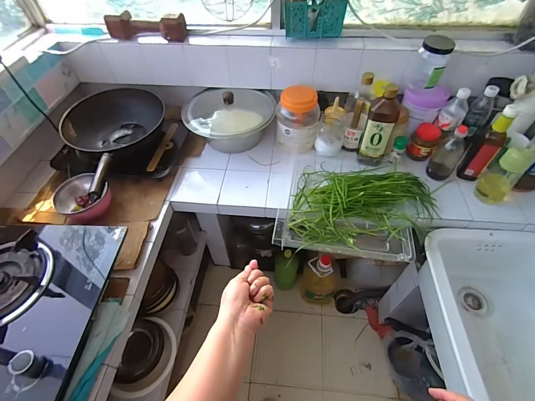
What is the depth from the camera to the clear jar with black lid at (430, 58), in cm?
88.9
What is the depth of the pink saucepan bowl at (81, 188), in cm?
84.3
